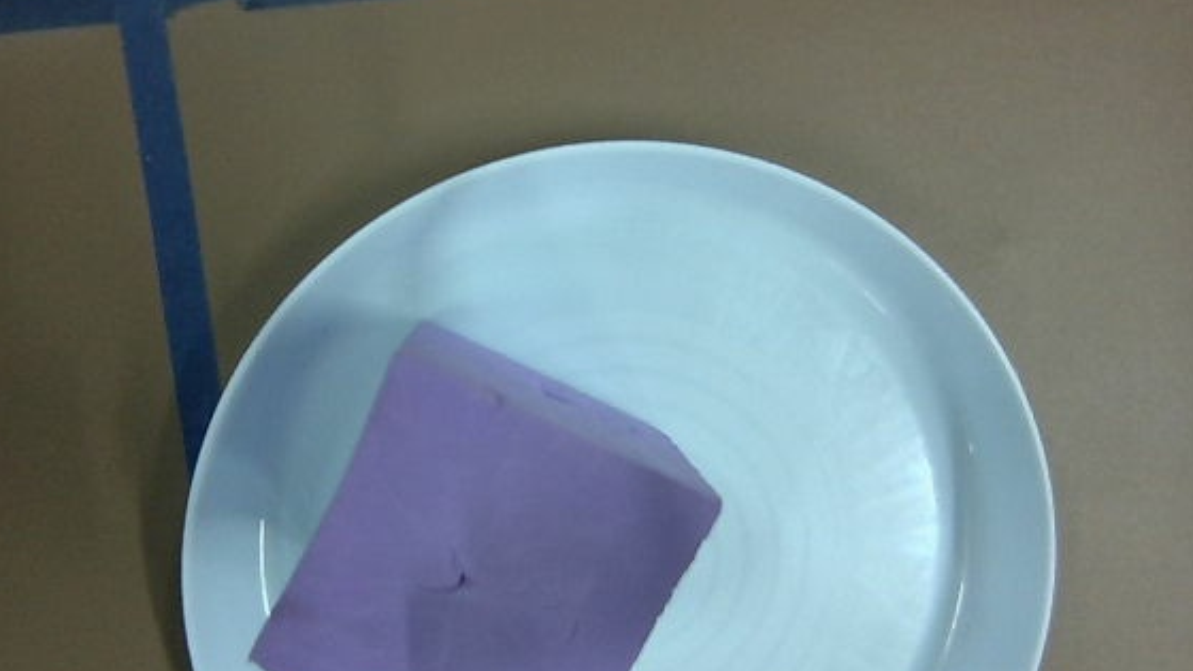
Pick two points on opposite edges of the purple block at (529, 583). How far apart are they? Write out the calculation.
True size ≈ 7.0 cm
Edge pixels: (337, 491), (646, 640)
Size in pixels = √((646 − 337)² + (640 − 491)²) = 343 px
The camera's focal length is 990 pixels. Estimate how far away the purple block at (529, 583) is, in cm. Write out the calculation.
Distance = focal length × true size / size in pixels = 990 × 7.0 / 343 = 20.2 cm
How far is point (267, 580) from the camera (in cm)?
24.6
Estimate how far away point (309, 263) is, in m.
0.25
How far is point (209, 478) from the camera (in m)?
0.24
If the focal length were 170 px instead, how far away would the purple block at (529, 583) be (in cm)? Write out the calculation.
Distance = focal length × true size / size in pixels = 170 × 7.0 / 343 = 3.5 cm
